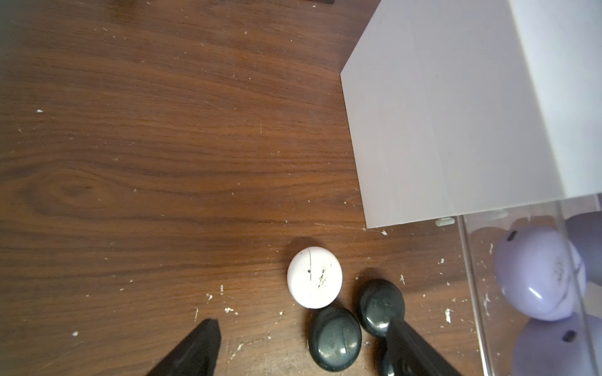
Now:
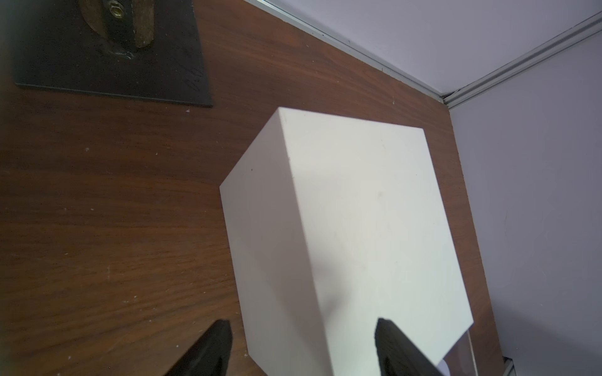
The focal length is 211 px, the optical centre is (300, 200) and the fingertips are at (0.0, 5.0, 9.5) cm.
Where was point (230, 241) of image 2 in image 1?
[351, 121]
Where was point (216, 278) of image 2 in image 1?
[338, 153]
